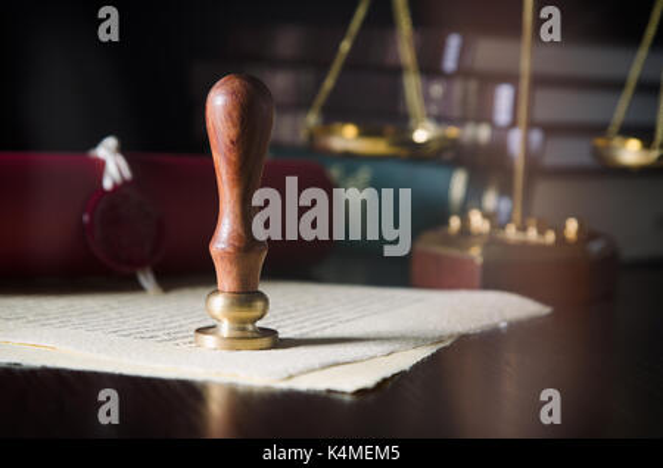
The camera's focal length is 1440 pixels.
The brass stamp base at [236, 339]: how long?
=> 26 mm
Using depth, how far is the wooden stamp handle at [237, 177] from the brass stamp base at [236, 339]?
=> 51 mm
How long do you think the scale pan at [382, 140] is?
=> 67 mm
